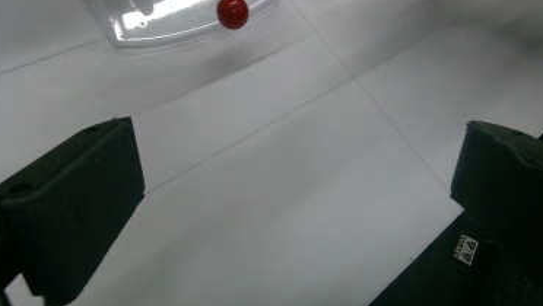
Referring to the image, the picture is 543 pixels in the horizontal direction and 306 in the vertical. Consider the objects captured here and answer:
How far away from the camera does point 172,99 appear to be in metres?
0.175

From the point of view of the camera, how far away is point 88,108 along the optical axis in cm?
16.3

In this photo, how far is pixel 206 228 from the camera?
15.2 centimetres

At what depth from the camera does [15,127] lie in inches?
5.97

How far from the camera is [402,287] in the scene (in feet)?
0.530

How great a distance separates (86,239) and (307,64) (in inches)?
6.82

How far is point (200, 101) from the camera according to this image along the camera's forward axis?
0.586 ft

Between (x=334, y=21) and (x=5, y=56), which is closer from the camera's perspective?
(x=5, y=56)

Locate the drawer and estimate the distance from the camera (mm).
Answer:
[178,9], 200 mm

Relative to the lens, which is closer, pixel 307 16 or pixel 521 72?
pixel 307 16

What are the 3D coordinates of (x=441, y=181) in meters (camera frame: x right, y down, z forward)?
(0.105, 0.018, 0.193)

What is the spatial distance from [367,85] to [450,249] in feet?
0.367

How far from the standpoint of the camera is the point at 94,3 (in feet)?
0.618

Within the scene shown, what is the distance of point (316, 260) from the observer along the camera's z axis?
158 millimetres

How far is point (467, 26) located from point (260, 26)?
17.4 centimetres

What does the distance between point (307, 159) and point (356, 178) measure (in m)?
0.031

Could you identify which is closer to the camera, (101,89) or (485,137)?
(485,137)

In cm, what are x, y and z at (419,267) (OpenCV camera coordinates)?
(8.0, 6.2, 16.8)
